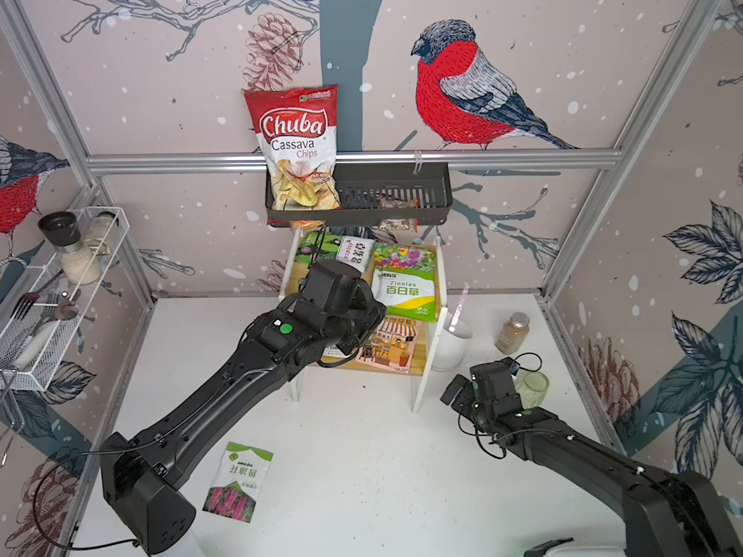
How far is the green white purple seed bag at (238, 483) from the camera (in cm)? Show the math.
Opposite edges: (227, 518), (249, 448)
Actual span: about 14.5 cm
Span in pixels = sqrt((249 - 227)^2 + (518 - 448)^2) = 73 px
Focal length: about 420 px
Distance = focal length * actual span / span in pixels = 420 * 14.5 / 73 = 83.4 cm
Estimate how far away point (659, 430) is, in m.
0.88
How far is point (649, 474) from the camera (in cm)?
47.5
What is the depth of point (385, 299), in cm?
75.2
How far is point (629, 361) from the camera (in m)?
0.96
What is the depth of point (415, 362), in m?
0.88
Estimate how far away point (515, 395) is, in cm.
70.3
